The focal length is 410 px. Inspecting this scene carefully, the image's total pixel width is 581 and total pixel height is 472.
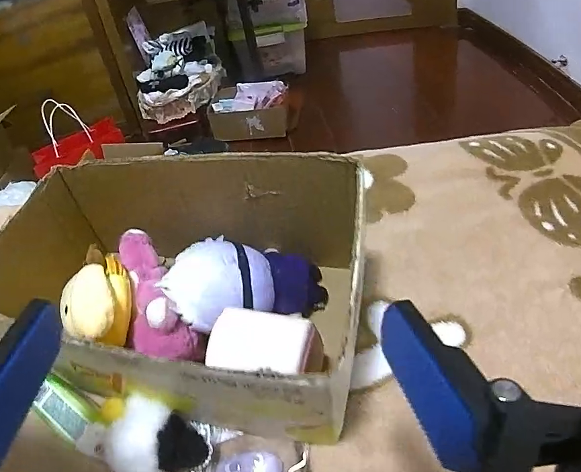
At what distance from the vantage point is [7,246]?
249 mm

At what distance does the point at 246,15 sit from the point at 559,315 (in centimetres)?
116.2

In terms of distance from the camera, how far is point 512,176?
36.5 centimetres

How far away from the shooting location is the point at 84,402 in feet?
0.731

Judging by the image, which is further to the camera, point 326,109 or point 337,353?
point 326,109

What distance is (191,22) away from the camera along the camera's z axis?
1.316 m

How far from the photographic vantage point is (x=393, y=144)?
1209 millimetres

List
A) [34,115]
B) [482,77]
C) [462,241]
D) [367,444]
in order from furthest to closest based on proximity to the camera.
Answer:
[482,77] → [34,115] → [462,241] → [367,444]

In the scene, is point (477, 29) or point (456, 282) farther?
point (477, 29)

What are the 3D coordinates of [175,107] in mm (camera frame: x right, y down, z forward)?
(-339, -385, 1163)

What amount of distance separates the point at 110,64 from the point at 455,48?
1.459 metres

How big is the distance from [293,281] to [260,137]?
100.8 cm

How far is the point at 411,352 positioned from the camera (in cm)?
9.9

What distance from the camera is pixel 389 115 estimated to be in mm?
1320

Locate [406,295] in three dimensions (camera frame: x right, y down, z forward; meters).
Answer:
(0.087, 0.045, 0.300)

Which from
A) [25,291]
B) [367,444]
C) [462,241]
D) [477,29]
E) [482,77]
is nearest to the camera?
[367,444]

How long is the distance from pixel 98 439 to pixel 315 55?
1.767 m

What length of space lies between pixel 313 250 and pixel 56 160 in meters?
0.752

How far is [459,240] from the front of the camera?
0.325 m

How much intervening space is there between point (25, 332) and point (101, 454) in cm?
18.0

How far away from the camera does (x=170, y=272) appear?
0.272 m

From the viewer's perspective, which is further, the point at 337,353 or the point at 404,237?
the point at 404,237

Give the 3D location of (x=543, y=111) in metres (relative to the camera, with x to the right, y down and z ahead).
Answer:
(0.943, -0.411, 1.257)
